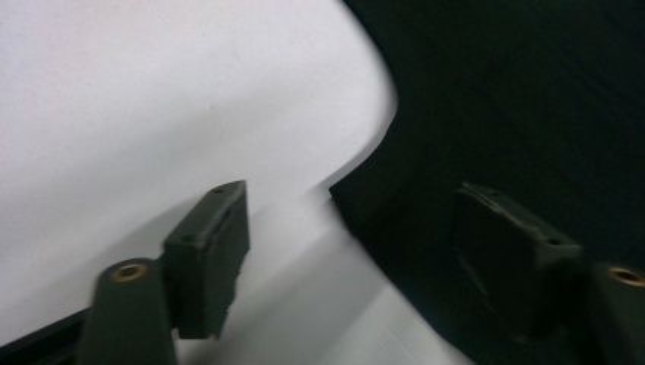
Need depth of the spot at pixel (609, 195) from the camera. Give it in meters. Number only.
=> 0.157
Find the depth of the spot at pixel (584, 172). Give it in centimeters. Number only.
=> 16.0
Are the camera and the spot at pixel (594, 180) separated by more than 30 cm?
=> no
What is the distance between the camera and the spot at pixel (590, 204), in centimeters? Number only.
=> 15.2
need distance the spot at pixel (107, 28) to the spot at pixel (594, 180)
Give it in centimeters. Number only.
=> 23.0
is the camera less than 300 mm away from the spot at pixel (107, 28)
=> yes
